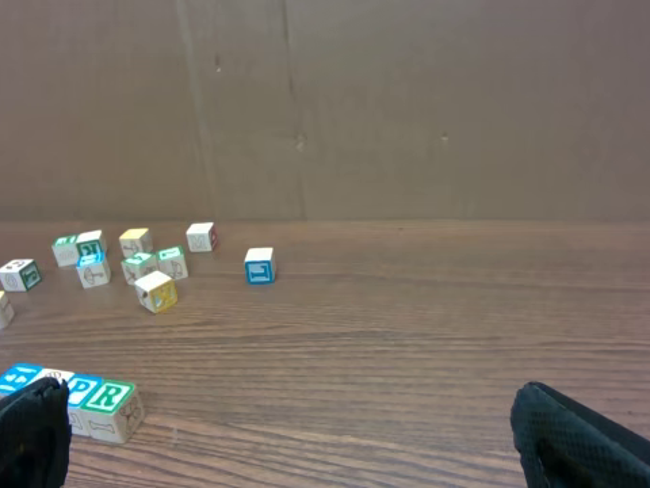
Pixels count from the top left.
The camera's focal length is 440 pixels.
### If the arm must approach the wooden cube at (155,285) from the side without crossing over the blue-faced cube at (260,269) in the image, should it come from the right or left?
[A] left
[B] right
A

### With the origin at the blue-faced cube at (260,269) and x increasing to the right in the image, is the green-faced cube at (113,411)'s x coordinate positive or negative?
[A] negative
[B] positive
A

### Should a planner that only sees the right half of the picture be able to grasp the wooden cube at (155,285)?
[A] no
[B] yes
A

